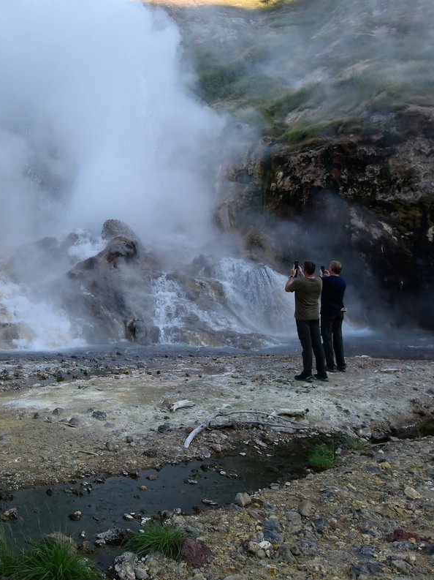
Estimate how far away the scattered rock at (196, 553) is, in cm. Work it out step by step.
Opposite edges: (180, 553), (212, 553)
Physical size ≈ 22.1 cm
Size in the image = 212 − 180 = 32 px
Focal length ≈ 490 px
Depth = focal length × physical size ÷ size in the image = 490 × 22.1 ÷ 32 = 338.4 cm
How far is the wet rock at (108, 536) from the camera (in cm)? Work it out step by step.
Opposite edges: (95, 537), (125, 536)
Physical size ≈ 23.1 cm
Size in the image = √((125 − 95)² + (537 − 536)²) = 30 px
Depth = focal length × physical size ÷ size in the image = 490 × 23.1 ÷ 30 = 377.3 cm
